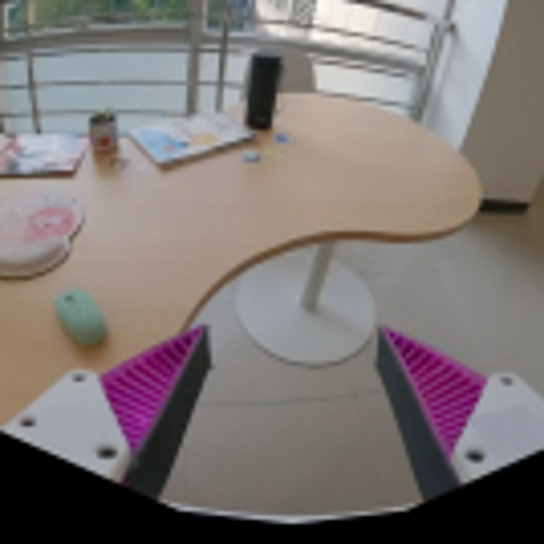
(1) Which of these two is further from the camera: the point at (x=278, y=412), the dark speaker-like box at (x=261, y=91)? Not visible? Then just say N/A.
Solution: the point at (x=278, y=412)
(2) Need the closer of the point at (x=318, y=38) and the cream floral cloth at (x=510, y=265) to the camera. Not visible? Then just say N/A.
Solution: N/A
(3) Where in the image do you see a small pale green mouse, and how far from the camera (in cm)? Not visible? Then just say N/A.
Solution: (x=79, y=318), 41.1 cm
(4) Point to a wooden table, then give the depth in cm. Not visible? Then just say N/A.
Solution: (x=225, y=229), 61.9 cm
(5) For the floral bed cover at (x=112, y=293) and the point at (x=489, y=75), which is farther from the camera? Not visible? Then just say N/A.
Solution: N/A
